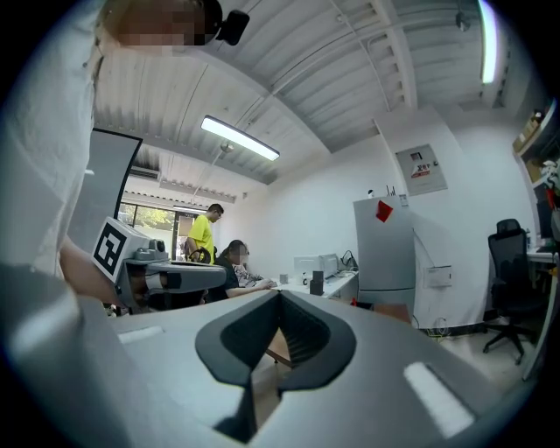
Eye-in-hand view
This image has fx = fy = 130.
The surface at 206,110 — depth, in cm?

Roughly 136.3 centimeters.

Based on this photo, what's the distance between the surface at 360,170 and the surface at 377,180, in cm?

approx 30.9 centimeters

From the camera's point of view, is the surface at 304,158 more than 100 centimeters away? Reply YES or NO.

YES

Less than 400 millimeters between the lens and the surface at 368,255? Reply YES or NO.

NO

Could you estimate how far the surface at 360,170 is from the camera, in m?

That's 1.755 meters.

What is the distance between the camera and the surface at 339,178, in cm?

Looks like 198.3 centimeters.

